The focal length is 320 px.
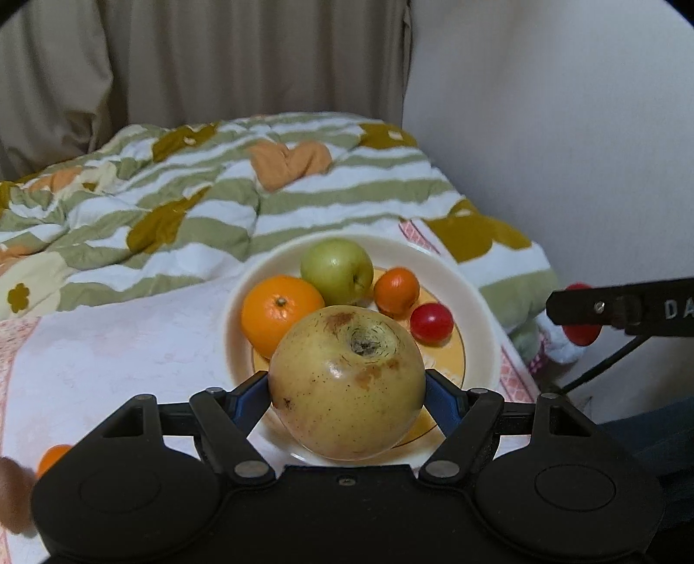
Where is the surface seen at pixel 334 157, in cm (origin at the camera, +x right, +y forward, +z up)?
(-3.4, 78.8, 37.8)

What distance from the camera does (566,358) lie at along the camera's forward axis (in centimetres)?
60.7

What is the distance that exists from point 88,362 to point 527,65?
972 millimetres

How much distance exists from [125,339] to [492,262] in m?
0.484

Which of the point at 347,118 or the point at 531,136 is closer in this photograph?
the point at 531,136

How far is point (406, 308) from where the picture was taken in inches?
9.89

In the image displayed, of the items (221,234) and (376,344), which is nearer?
(376,344)

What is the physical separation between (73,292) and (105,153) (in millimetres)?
642

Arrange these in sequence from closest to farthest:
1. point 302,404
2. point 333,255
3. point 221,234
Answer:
point 302,404, point 333,255, point 221,234

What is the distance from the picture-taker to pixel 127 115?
2.860 feet

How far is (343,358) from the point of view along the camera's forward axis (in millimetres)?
117

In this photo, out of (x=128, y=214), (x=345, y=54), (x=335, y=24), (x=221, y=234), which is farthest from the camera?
(x=345, y=54)

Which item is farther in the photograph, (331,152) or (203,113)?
(203,113)

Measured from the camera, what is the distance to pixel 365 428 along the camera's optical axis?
11.3 cm

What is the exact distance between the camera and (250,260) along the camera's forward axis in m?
0.559

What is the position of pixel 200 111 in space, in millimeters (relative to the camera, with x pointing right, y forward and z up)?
(-584, 1027, 758)

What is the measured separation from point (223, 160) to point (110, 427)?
2.755 feet

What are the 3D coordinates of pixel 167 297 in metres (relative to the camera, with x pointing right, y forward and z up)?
(-0.175, 0.282, 0.005)

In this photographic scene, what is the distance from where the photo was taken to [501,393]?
229 millimetres

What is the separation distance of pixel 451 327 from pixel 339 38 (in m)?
1.274

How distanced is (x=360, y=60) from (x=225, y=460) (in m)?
1.409

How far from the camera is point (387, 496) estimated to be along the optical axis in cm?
5.5

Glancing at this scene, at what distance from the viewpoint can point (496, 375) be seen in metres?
0.201
